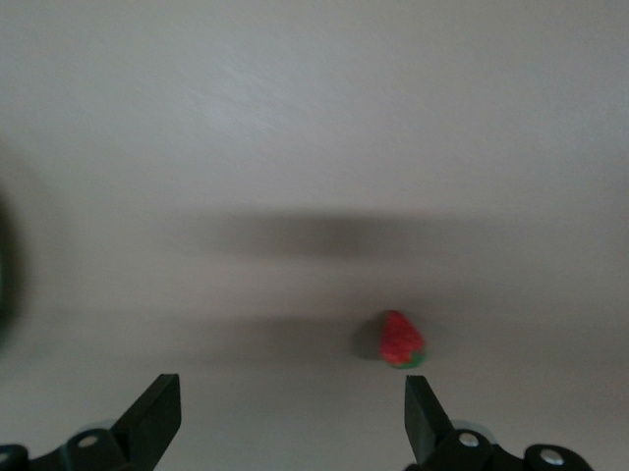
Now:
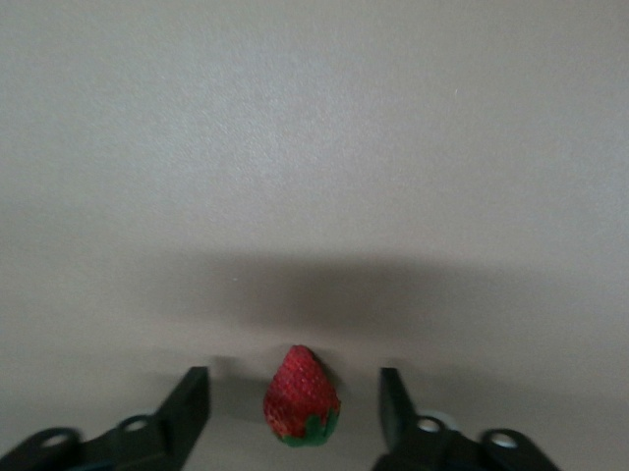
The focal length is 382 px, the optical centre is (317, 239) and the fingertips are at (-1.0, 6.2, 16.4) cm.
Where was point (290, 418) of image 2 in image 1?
[400, 353]
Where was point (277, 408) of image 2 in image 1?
[391, 348]
